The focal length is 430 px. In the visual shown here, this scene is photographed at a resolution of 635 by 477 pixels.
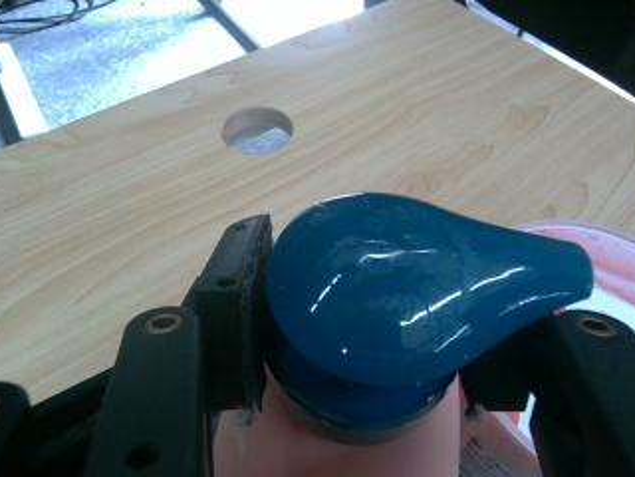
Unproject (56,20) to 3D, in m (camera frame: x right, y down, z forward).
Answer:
(-0.958, -0.798, 1.559)

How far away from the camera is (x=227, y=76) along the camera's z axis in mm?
339

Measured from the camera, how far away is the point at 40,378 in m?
0.201

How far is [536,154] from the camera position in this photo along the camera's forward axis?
0.960ft

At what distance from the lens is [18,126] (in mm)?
1208

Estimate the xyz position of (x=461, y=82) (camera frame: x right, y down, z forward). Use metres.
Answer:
(0.112, -0.122, 0.336)

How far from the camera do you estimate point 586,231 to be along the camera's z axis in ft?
0.543

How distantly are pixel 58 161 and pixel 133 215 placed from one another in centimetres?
7.6

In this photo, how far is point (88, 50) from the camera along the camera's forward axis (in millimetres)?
1452

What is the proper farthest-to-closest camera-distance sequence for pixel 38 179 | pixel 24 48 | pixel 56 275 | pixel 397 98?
pixel 24 48
pixel 397 98
pixel 38 179
pixel 56 275

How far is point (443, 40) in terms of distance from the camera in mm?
370

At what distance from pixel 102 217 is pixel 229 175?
0.263 feet

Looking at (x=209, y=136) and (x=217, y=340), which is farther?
(x=209, y=136)

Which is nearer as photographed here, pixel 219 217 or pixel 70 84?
pixel 219 217

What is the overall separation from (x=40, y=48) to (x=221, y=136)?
156.5 centimetres

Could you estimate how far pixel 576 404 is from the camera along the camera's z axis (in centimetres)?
6.0

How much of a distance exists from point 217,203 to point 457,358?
21.4 cm

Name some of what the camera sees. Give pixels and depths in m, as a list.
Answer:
- glossy blue bottle cap [399,289]: 0.073 m
